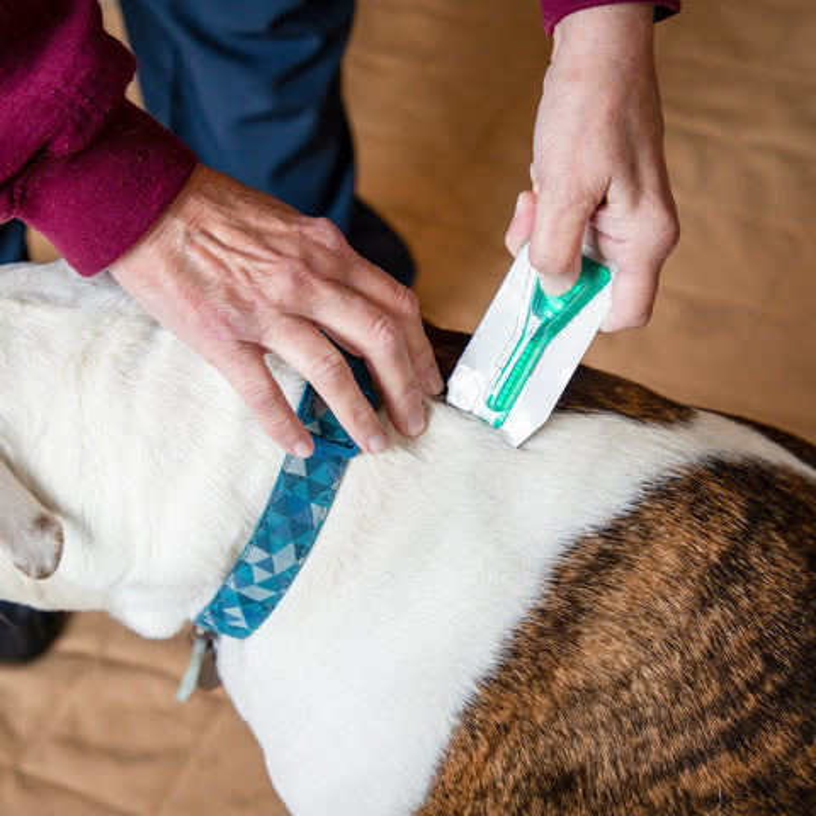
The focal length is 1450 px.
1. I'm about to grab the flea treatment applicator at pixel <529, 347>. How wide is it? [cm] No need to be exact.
5 centimeters
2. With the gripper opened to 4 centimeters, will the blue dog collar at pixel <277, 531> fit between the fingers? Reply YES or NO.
YES
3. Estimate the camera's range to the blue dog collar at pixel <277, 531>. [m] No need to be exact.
0.60 meters
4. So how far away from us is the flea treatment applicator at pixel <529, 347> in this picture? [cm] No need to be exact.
63 centimeters
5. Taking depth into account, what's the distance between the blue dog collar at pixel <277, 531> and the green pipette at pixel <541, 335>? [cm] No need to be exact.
14 centimeters
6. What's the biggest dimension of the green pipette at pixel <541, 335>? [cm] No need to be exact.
8 centimeters
